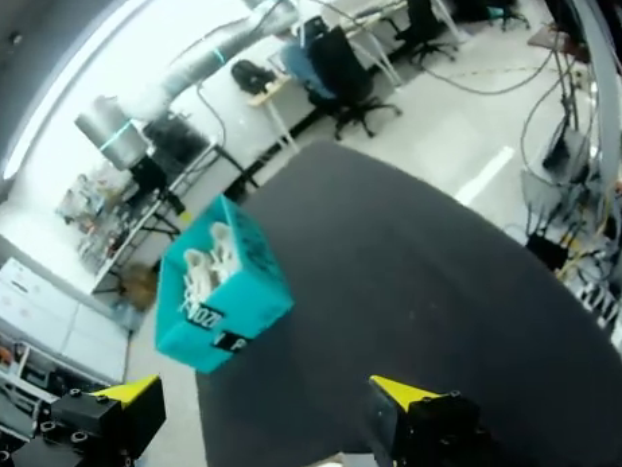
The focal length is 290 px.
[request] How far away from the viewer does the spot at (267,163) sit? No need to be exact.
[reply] Roughly 3.4 m
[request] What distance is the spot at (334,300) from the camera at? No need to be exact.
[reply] Roughly 0.5 m
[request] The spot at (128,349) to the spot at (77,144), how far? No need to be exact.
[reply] Roughly 2.5 m
